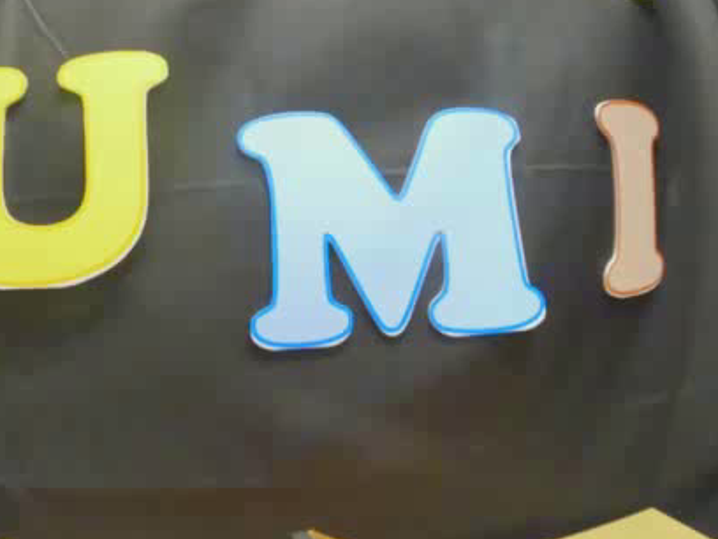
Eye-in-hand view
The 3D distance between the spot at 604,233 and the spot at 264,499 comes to 71 centimetres.
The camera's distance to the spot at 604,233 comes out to 89 centimetres.
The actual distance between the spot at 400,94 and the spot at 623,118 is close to 43 centimetres.
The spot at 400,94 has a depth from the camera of 90 centimetres.
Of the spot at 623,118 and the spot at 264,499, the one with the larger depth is the spot at 623,118.
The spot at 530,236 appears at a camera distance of 84 centimetres.
